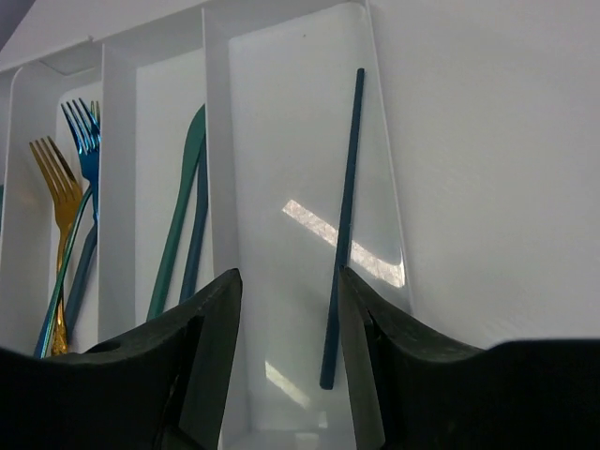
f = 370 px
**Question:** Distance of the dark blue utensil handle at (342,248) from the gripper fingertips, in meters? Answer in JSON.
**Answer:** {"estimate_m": 0.065}

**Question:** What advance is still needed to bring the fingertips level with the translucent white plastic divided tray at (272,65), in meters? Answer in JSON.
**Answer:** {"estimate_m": 0.161}

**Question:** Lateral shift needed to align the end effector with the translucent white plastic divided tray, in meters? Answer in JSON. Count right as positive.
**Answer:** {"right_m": -0.014}

